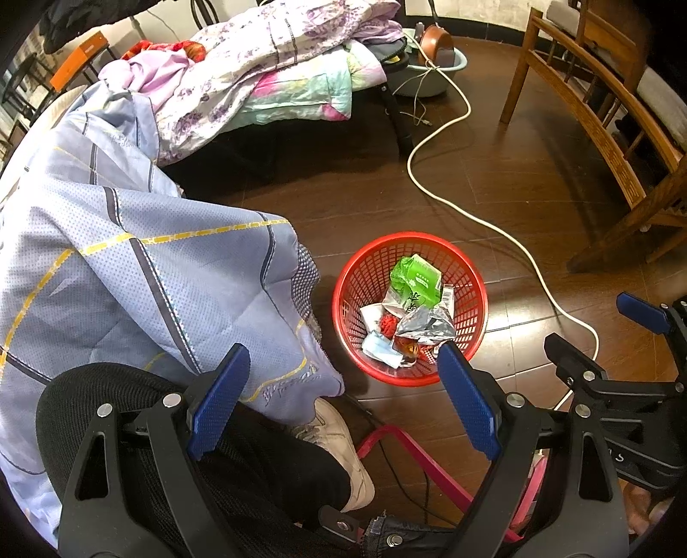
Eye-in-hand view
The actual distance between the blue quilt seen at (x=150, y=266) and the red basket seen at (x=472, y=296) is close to 14.4 inches.
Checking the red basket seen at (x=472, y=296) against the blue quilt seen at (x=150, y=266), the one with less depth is the blue quilt.
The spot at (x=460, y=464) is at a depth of 15.6 inches.
